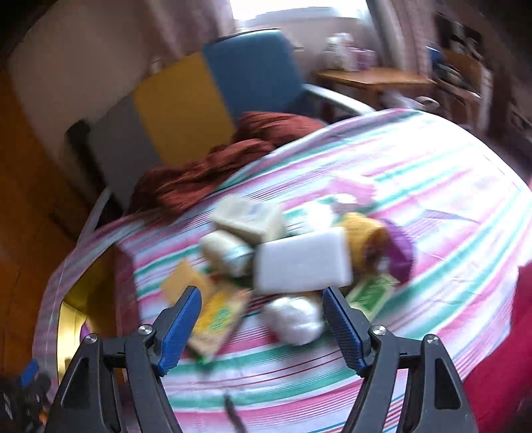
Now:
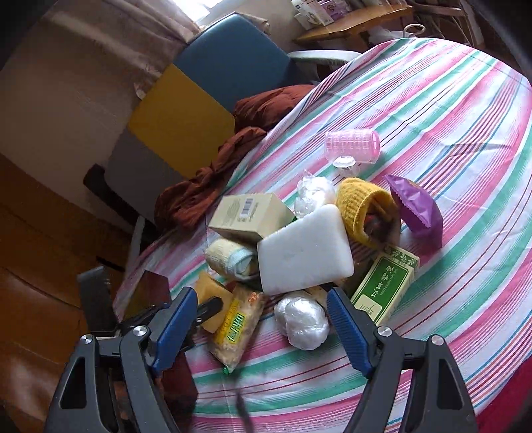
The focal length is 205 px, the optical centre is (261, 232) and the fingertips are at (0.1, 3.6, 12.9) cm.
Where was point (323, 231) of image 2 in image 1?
[330, 247]
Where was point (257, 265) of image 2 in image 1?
[253, 264]
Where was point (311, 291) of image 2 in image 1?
[305, 294]
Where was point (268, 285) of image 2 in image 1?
[269, 283]
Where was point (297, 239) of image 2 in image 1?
[305, 249]
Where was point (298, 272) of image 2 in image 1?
[301, 276]
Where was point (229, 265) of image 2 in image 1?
[226, 259]
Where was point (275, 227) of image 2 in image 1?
[277, 234]
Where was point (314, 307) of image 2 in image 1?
[313, 307]
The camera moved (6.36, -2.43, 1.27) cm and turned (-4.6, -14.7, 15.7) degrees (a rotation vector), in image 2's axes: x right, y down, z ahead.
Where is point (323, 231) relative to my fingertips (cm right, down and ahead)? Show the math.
In image 1: (330, 247)
Lens distortion: small
Without the rotation = (330, 247) rotated by (4.6, 14.7, -15.7) degrees = (395, 202)
Shift in x = 395 - 323 = 72 px
Pixels from centre = 395 - 261 = 134 px
Depth = (focal length * move right - pixels from centre * move ahead) / shift = (205 * 6.36 - 134 * 1.27) / 72 = (1303.8 - 170.18) / 72 = 1133.62 / 72 = 15.7 cm
Right of the camera ~ 4.9 cm
Down from the camera ~ 0.0 cm
From the fingertips = (right, down, depth) - fingertips = (4.9, 0.0, 15.7) - (0.1, 3.6, 12.9) = (4.8, -3.6, 2.8) cm
If I closed now, would that point be between the fingertips? no
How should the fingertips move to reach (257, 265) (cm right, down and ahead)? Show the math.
In image 1: (253, 264)
Lens distortion: small
Without the rotation = (253, 264) rotated by (4.6, 14.7, -15.7) degrees = (312, 242)
Shift in x = 312 - 257 = 55 px
Pixels from centre = 312 - 261 = 51 px
Depth = (focal length * move right - pixels from centre * move ahead) / shift = (205 * 6.36 - 51 * 1.27) / 55 = (1303.8 - 64.77) / 55 = 1239.03 / 55 = 22.5 cm
Right of the camera = (x - centre x) * depth / focal length = (257 - 261) * 22.5 / 205 = -0.4 cm
Down from the camera = (y - centre y) * depth / focal length = (265 - 232) * 22.5 / 205 = 3.6 cm
From the fingertips = (right, down, depth) - fingertips = (-0.4, 3.6, 22.5) - (0.1, 3.6, 12.9) = (-0.5, 0.0, 9.6) cm
If I closed now, would that point be between the fingertips? no
